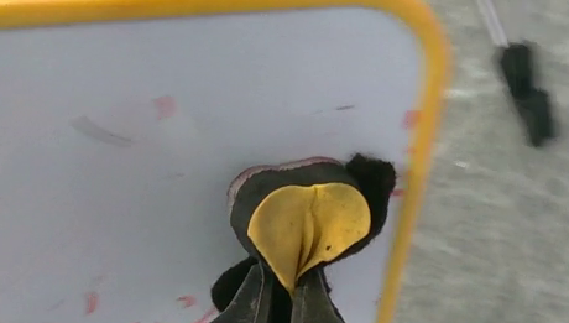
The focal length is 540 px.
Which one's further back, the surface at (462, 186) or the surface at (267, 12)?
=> The surface at (462, 186).
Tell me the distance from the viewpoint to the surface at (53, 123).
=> 12.2 cm.
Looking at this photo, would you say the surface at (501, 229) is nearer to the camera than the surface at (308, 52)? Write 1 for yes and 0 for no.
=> 0
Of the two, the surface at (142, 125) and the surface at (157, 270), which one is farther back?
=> The surface at (157, 270).
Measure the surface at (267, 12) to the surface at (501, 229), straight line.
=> 26.6 cm.
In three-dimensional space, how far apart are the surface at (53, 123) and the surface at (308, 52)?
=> 5.9 cm.
